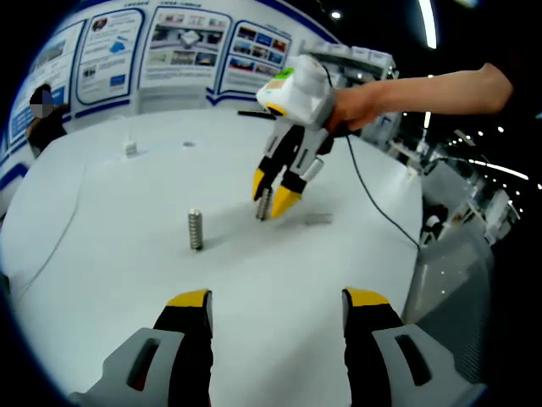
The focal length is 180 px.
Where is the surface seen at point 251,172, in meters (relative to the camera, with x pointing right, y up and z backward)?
(-0.049, 0.077, -0.390)

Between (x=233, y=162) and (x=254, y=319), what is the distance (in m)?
0.344

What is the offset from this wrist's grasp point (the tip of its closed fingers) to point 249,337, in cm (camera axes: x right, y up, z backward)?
(-2.7, -6.7, -2.3)

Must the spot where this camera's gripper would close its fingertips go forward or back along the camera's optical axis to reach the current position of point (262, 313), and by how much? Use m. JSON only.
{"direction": "forward", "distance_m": 0.047}

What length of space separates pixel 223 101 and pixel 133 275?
2379mm

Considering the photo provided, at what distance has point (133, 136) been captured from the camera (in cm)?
41.6

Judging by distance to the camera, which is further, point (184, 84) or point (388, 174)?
point (184, 84)

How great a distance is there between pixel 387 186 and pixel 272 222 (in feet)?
1.808

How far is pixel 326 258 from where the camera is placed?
24.6cm

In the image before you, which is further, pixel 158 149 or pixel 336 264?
pixel 158 149

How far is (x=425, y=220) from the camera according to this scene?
2.511ft

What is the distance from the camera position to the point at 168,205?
246 mm

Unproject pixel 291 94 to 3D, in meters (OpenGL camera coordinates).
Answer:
(0.018, 0.113, -0.155)

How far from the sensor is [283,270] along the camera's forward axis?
8.42 inches

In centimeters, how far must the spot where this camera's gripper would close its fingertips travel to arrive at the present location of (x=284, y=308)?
7.7

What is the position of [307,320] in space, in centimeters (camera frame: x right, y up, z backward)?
(3.7, -12.3, -16.6)

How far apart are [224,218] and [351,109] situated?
0.232 metres

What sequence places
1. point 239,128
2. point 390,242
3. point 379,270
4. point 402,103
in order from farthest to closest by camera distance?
point 239,128 > point 390,242 > point 379,270 > point 402,103

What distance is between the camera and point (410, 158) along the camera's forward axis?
4.138m

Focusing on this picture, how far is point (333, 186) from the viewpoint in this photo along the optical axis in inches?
17.27

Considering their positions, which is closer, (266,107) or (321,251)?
(266,107)

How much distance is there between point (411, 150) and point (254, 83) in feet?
16.065

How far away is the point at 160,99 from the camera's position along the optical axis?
69.4cm

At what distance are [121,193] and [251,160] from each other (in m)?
0.310

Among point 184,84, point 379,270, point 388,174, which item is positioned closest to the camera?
point 379,270

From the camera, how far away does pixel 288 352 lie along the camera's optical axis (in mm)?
133

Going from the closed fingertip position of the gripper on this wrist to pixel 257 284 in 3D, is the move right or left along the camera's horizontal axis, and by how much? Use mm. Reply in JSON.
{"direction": "left", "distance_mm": 22}
